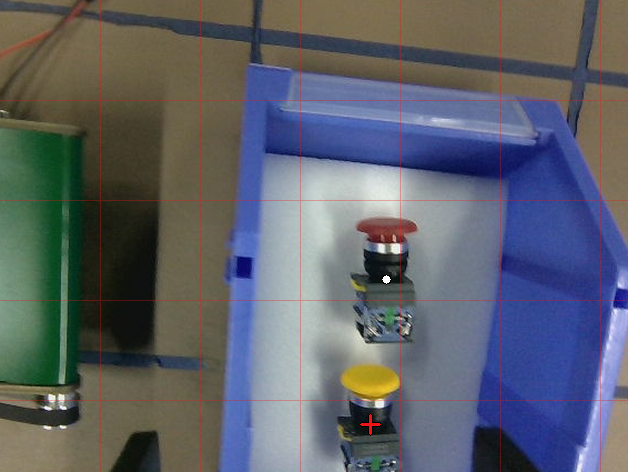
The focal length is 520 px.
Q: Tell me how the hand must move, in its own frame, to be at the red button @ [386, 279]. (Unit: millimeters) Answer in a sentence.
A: It needs 59 mm to the right, 23 mm up and 173 mm forward.
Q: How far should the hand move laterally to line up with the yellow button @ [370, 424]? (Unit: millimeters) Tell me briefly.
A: Around 50 mm to the right.
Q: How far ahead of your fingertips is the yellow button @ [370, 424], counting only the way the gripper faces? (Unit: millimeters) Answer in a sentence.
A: It's 175 mm.
